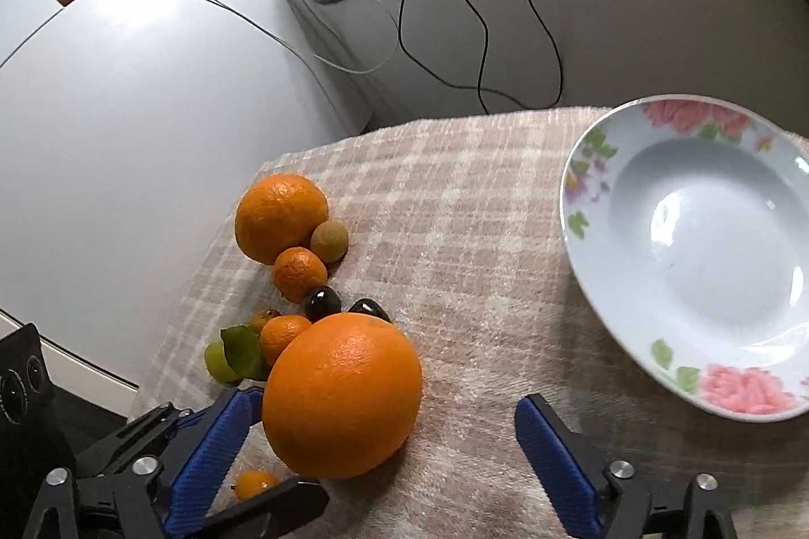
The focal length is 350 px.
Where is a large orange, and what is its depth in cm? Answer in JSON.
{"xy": [343, 389], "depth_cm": 12.1}
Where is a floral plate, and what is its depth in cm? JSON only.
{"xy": [642, 182], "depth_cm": 13.5}
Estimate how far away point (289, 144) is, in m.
0.495
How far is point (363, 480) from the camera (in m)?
0.153
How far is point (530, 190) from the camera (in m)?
0.189
